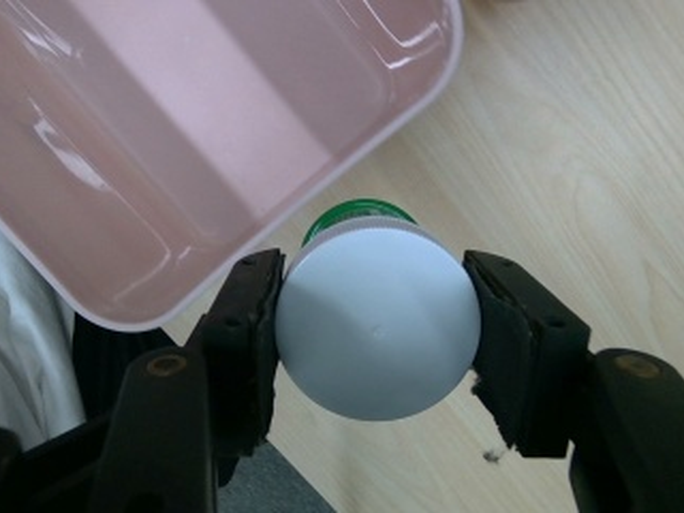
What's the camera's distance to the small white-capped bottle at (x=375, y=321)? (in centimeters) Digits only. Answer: 8.6
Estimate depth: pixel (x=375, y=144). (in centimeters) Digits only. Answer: 14.4
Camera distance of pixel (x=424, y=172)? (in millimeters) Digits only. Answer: 272
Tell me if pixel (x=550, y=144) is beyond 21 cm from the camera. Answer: Yes.
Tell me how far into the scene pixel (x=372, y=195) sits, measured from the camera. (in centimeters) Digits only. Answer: 27.4
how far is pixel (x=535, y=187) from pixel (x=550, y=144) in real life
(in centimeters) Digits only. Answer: 2.5
